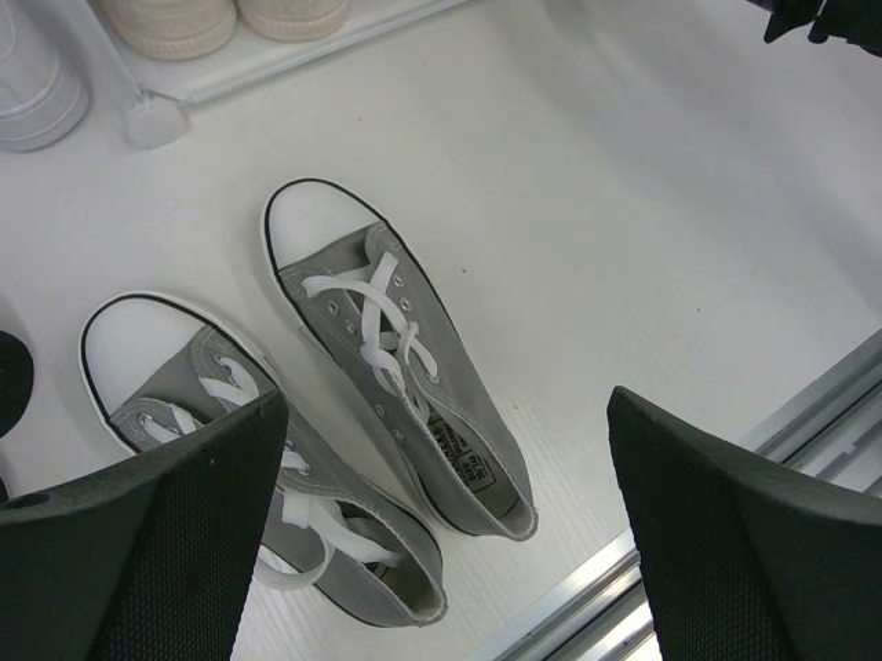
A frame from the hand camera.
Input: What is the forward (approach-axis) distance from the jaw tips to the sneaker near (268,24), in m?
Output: 0.319
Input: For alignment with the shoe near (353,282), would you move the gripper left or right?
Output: left
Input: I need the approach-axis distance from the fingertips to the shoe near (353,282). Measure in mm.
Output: 124
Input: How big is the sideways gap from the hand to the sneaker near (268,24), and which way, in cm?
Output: 12.3 left
